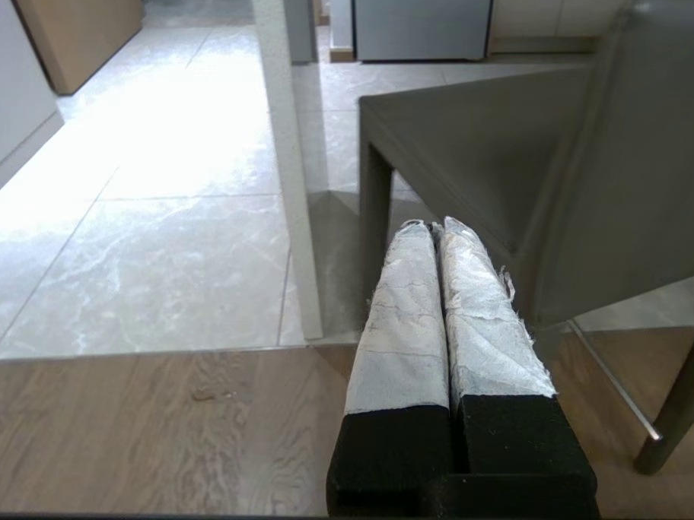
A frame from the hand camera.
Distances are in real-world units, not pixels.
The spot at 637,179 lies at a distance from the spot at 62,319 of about 123.7 cm.
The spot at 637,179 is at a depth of 31.5 cm.
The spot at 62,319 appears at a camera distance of 119.5 cm.
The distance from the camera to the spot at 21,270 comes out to 133.2 cm.
